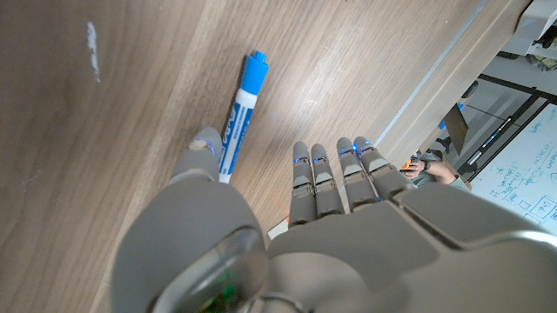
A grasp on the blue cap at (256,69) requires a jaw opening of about 1.5 cm.
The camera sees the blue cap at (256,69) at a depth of 13.8 cm.
